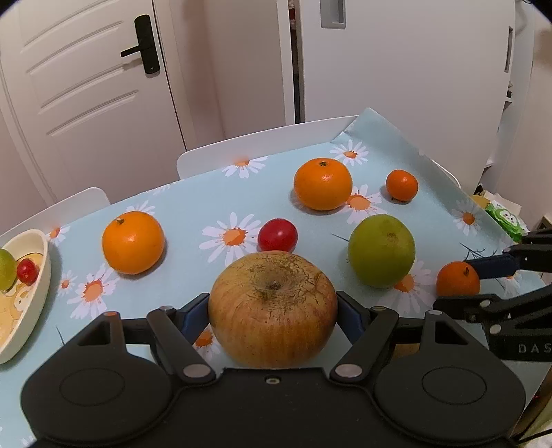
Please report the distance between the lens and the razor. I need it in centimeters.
Not visible
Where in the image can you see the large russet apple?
(273, 310)
